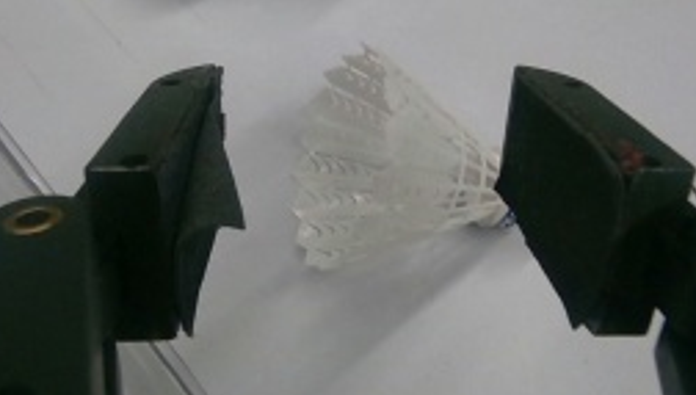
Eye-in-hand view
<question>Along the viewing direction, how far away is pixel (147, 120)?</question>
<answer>0.089 m</answer>
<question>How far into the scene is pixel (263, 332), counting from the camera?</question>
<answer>0.180 m</answer>
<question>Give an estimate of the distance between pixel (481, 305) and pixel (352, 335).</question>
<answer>0.044 m</answer>
